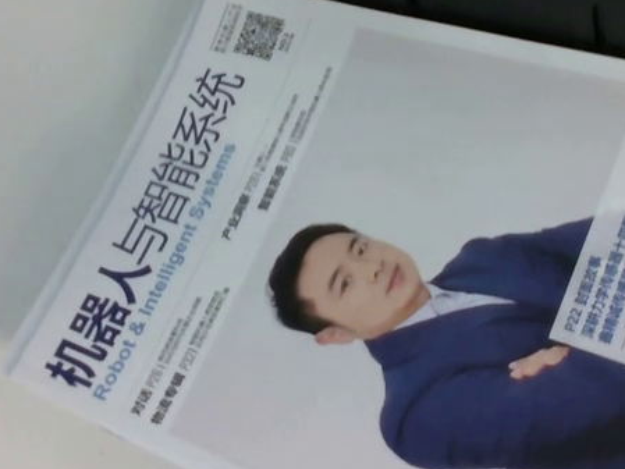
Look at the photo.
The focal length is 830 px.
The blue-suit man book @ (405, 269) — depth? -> 13.2in
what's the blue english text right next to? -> the big dark chinese title
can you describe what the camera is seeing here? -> a magazine is lying at an angle on a pale surface, with chinese and english text on its cover. the cover shows a dark-haired man in a navy suit with his arms folded against a plain light background. there's something dark along the top right edge of the view.
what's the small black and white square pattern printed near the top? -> a qr code
